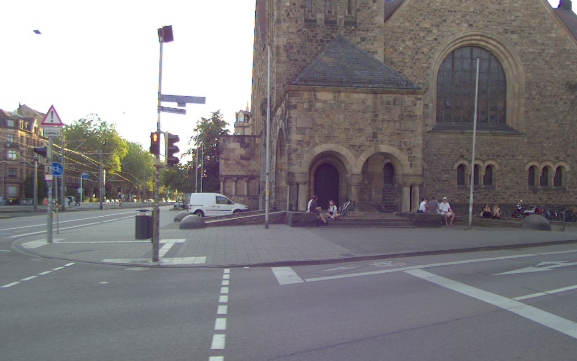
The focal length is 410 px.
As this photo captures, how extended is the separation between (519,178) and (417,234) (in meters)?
19.0

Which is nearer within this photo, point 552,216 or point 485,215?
point 485,215

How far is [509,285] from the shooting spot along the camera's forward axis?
7.37 metres

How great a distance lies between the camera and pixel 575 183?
3131cm

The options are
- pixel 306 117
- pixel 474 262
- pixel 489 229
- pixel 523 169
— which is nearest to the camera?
pixel 474 262

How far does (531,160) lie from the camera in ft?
101

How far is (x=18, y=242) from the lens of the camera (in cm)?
1268

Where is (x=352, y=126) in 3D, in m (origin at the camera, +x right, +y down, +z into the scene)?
(3.24, -2.60, 21.36)

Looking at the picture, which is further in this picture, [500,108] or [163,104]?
[500,108]

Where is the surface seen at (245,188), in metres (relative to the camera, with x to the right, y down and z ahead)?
(-3.88, 0.72, 36.19)

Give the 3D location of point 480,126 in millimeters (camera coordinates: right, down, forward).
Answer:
(13571, -3684, 30520)

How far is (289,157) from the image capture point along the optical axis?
20.8 metres

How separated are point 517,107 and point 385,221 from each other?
17.3m

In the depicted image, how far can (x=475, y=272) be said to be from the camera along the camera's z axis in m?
8.72

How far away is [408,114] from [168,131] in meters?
14.9

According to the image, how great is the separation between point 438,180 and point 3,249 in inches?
1039

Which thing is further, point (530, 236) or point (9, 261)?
point (530, 236)

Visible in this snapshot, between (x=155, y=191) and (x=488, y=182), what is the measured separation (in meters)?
26.6

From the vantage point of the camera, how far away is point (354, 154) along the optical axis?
21399 mm

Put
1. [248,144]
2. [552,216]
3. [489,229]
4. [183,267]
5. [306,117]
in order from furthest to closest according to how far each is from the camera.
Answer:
1. [248,144]
2. [552,216]
3. [306,117]
4. [489,229]
5. [183,267]

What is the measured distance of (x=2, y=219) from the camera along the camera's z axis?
21.9m

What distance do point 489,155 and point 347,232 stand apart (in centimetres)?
1926

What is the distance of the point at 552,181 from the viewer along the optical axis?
3153cm
